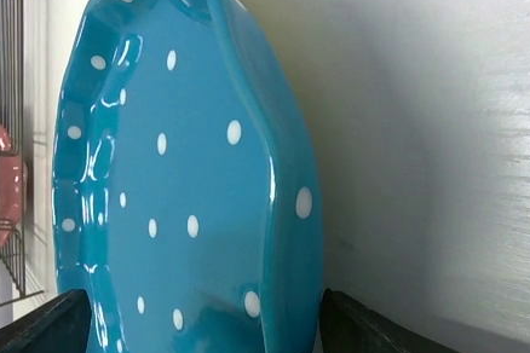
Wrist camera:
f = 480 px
<question>How far would the fingers have to move in a straight line to touch the blue plate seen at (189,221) (m)? A rough figure will do. Number only.</question>
<answer>0.03</answer>
